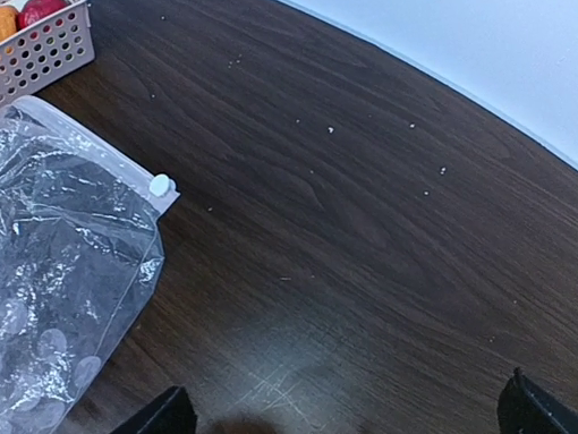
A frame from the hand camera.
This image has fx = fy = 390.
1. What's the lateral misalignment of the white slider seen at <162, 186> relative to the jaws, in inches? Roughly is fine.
4 left
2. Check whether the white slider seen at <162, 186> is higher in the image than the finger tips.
yes
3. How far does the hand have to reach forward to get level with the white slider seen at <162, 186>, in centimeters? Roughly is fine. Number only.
14
